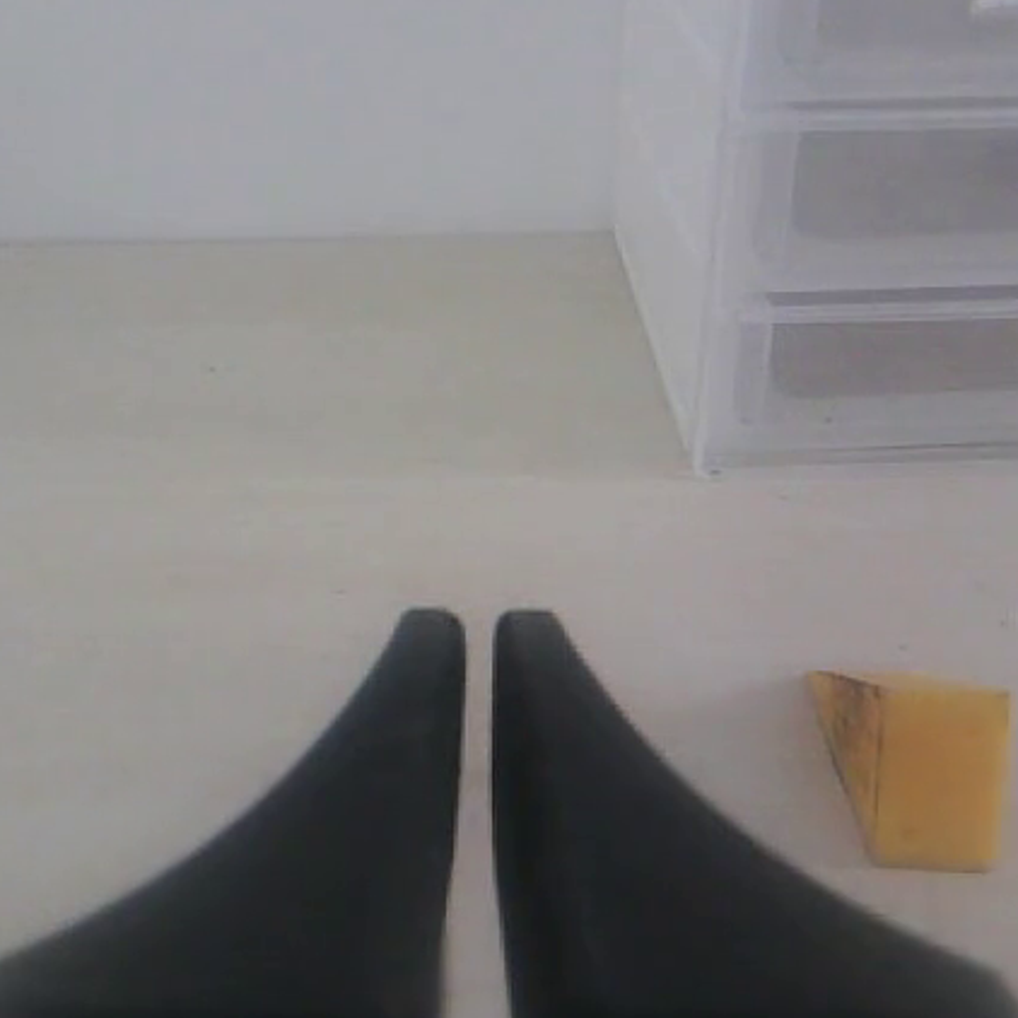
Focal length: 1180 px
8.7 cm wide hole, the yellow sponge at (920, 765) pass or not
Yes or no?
Yes.
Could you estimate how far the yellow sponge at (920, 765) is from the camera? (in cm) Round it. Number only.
32
